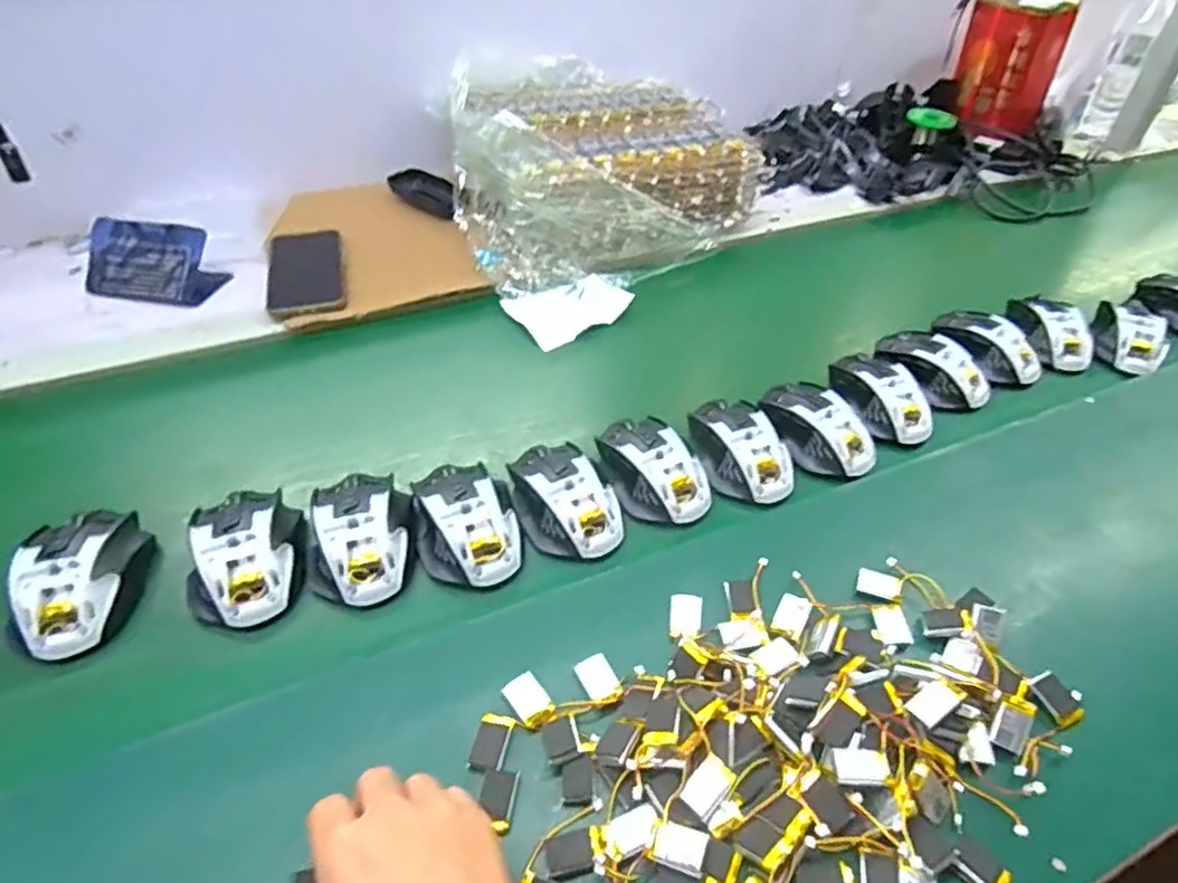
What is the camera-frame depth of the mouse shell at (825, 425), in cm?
59.8
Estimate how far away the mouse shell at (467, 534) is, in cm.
51.4
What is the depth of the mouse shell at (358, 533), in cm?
49.8
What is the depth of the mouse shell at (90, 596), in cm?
46.9
